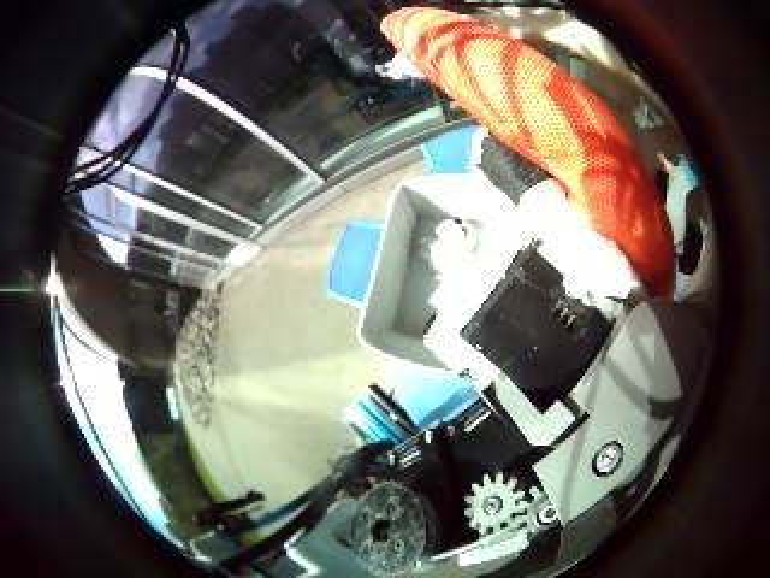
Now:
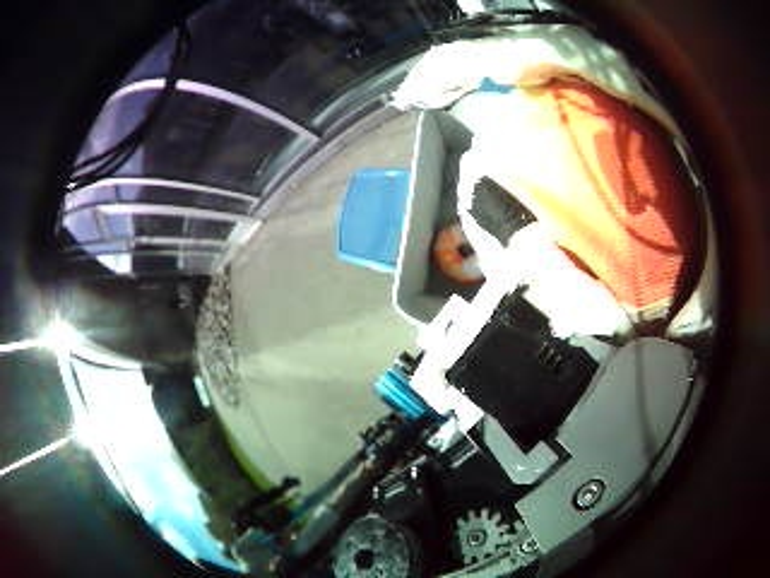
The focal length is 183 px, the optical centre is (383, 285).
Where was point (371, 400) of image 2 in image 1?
[340, 435]
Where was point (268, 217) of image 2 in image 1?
[267, 245]
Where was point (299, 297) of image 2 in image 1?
[285, 326]
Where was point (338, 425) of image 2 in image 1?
[304, 456]
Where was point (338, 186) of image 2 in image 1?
[336, 228]
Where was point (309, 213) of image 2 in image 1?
[306, 248]
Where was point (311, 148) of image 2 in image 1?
[316, 189]
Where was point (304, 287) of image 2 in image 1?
[291, 318]
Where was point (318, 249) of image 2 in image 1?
[310, 283]
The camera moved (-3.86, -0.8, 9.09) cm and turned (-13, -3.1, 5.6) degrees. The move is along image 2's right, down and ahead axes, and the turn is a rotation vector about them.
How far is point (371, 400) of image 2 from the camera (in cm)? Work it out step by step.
Same point in image 1: (340, 435)
Lens distortion: too large to triangulate
Estimated depth ~ 145.6 cm
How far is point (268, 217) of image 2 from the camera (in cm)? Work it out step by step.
Same point in image 1: (267, 245)
Lens distortion: too large to triangulate
Estimated depth ~ 213.2 cm
